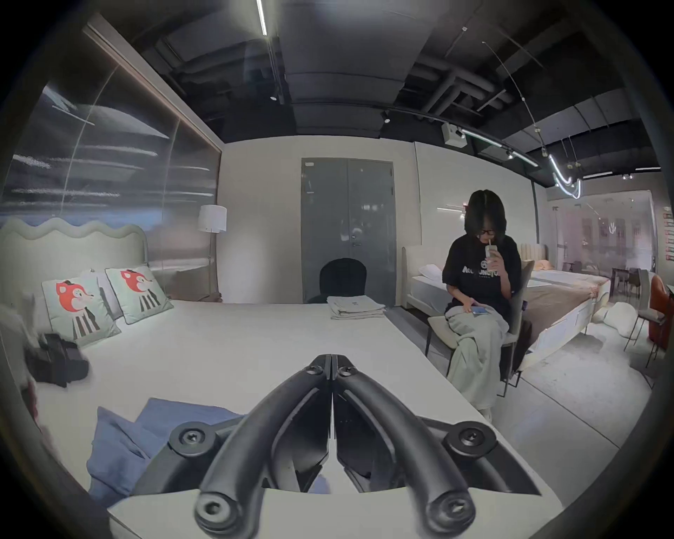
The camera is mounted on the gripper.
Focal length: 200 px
So how far away from us is the spot at (250,226) in this picture? Use a full sentence.
Answer:
In camera coordinates, the spot at (250,226) has a depth of 2.7m.
Can you tell how much farther the camera is from the spot at (265,150) than from the spot at (194,303)? Use a full sentence.
Answer:
The spot at (265,150) sits deeper in the scene than the spot at (194,303), by 1.4m.
Depth-wise, the spot at (223,126) or the spot at (449,268): which comes first? Use a full sentence.
Answer:
The nearer to the camera, of the spot at (223,126) and the spot at (449,268), is the spot at (449,268).
does the spot at (194,267) sit closer to the lens than the spot at (466,290) does
Answer:
No
Tell me how far it is between the spot at (250,226) and the spot at (223,126). Use a full sentence.
Answer:
A straight line from the spot at (250,226) to the spot at (223,126) would be 2.0m long.
